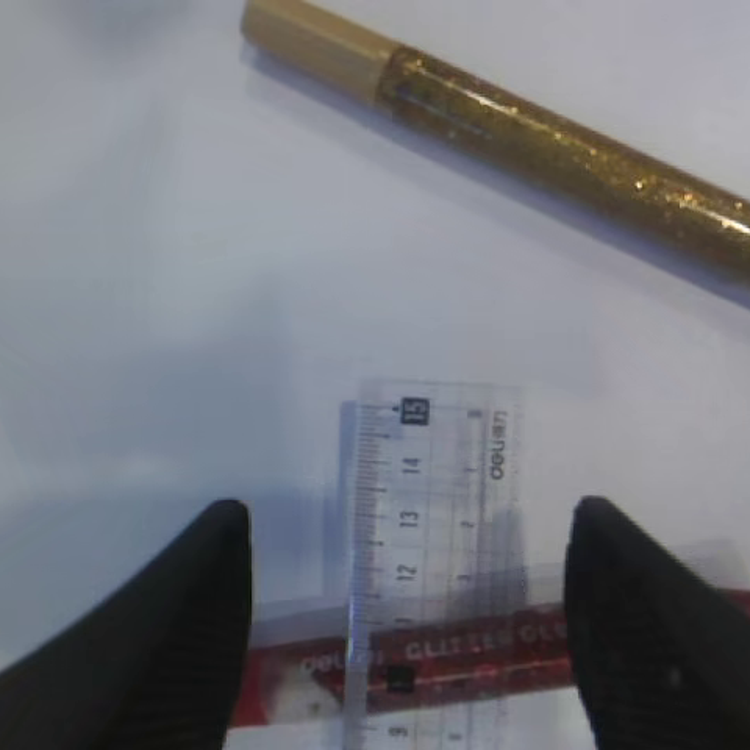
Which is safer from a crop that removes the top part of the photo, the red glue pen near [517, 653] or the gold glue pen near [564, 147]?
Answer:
the red glue pen
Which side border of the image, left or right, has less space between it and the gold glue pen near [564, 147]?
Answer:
right
